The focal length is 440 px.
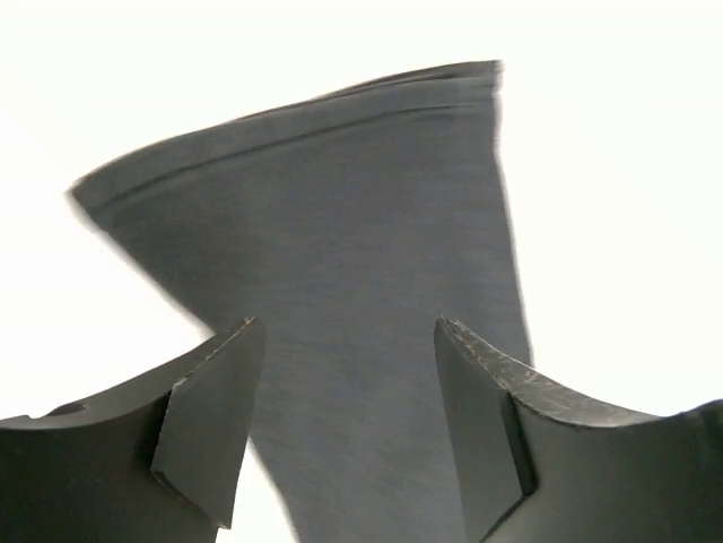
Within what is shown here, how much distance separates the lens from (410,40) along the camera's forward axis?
258 millimetres

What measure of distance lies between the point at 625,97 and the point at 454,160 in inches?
7.53

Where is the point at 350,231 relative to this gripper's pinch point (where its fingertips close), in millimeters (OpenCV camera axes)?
(-2, -42, 95)

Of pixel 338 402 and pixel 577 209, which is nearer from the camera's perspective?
pixel 338 402

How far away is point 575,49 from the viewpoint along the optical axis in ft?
1.057

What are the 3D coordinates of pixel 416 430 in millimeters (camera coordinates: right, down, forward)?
(32, 93, 270)

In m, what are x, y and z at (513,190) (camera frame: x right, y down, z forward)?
(0.103, -0.060, 0.306)

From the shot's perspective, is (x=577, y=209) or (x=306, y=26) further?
(x=577, y=209)

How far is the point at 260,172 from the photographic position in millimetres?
222

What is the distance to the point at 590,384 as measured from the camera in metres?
0.368

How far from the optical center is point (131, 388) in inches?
3.44

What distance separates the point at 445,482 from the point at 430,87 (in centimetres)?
24.3

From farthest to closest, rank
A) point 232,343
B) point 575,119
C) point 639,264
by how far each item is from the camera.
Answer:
1. point 639,264
2. point 575,119
3. point 232,343

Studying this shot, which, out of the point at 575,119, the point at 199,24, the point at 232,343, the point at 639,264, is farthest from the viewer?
the point at 639,264

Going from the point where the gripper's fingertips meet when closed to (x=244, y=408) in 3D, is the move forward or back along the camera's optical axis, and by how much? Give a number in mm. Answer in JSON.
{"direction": "back", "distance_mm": 20}

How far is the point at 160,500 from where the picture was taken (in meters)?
0.077

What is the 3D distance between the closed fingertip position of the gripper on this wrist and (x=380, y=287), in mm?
107

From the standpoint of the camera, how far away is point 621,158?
1.179 ft

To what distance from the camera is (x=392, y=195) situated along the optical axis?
25.2 cm

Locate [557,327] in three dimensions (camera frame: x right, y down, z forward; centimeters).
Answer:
(15.0, 3.8, 34.2)

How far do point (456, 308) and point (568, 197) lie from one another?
5.38 inches

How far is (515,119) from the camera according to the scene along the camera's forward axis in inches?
11.84

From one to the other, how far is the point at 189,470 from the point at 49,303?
146mm

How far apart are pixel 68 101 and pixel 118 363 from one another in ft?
0.384

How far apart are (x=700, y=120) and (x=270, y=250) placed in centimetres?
42.8

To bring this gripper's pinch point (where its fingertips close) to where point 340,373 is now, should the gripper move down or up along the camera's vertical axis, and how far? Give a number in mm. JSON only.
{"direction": "down", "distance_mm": 38}

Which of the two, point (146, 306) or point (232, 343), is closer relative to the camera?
point (232, 343)
